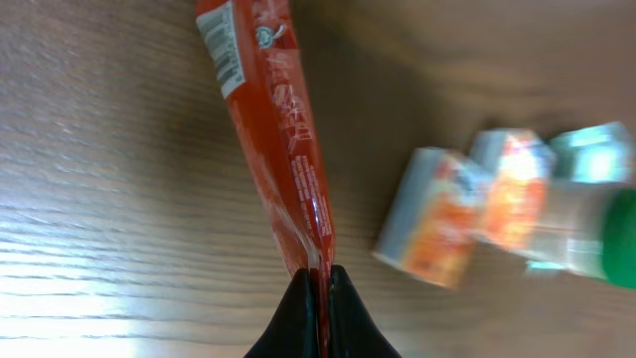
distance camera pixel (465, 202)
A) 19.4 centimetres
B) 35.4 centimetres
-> A
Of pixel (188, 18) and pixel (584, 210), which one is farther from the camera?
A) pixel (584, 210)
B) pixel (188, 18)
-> A
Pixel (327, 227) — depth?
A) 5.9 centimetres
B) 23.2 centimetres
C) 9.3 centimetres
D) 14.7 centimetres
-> C
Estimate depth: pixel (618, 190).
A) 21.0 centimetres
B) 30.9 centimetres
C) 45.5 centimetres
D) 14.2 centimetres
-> A
